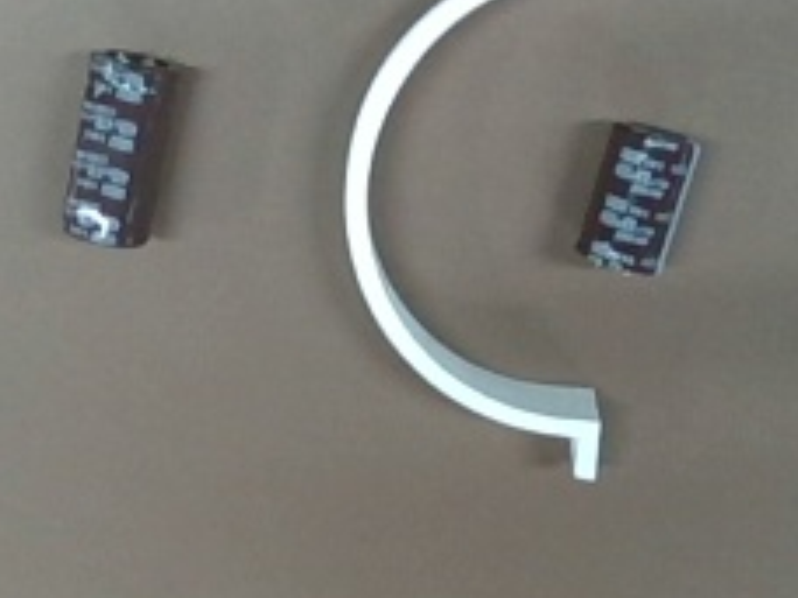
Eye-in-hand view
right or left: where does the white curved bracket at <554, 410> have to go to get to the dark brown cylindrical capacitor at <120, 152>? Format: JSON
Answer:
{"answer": "left"}
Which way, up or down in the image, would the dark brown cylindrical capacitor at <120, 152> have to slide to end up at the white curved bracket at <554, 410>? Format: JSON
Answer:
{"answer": "down"}
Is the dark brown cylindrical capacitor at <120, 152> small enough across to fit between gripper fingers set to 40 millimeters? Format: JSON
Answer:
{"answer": true}
